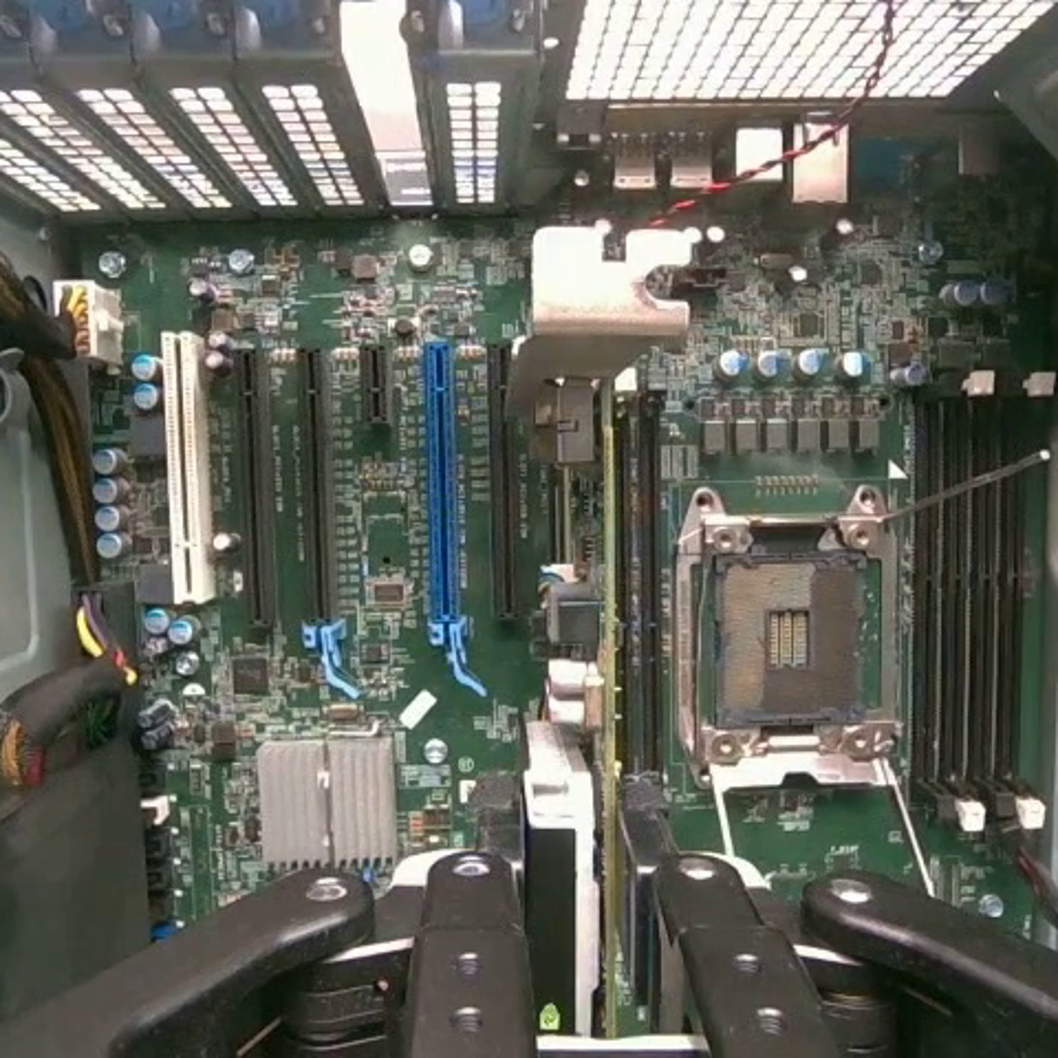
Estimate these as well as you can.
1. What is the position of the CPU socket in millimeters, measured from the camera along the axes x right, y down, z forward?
91, 30, 295
